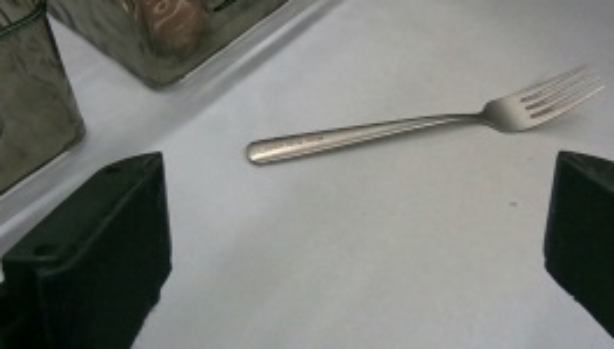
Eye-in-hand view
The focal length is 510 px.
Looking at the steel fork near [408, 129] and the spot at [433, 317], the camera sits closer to the spot at [433, 317].
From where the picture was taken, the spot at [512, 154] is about 26.4cm away.
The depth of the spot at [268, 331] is 20.3cm.
